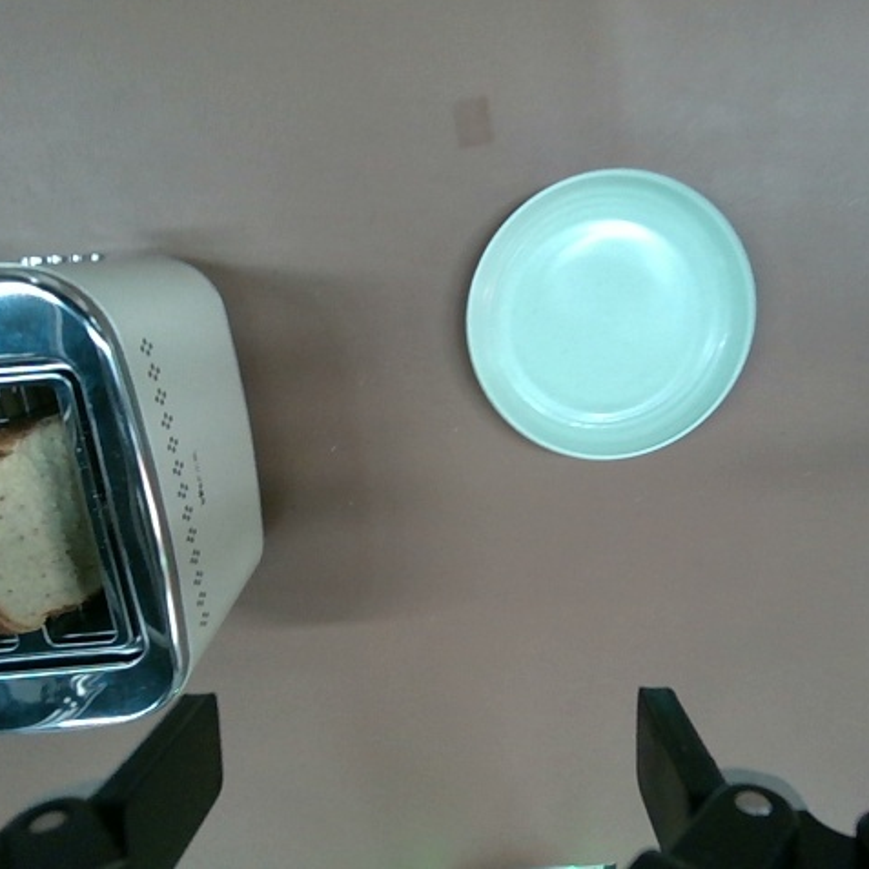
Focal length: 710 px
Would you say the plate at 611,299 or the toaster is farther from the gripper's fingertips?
plate
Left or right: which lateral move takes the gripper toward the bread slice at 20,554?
left
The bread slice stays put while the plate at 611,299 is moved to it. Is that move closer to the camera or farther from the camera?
closer
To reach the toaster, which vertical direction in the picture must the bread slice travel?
up
